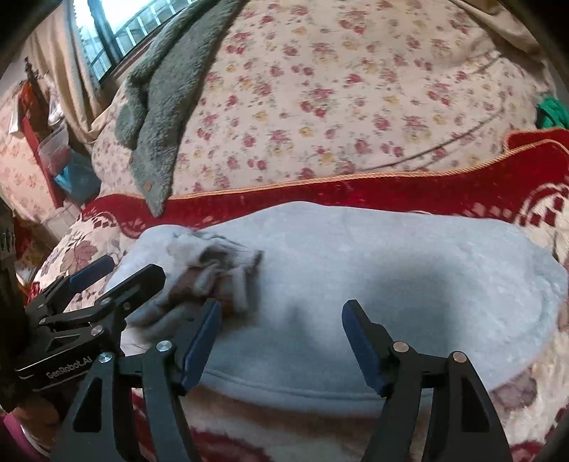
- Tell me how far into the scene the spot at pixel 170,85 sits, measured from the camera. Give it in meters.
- The spot at pixel 170,85 sits about 0.371 m away.
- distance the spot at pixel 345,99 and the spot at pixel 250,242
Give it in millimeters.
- Estimated: 315 mm.
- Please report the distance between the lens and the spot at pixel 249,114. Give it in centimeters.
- Somewhere near 38.8 cm.
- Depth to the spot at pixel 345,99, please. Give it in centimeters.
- About 32.6 cm.
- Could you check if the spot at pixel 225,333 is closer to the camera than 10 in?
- Yes
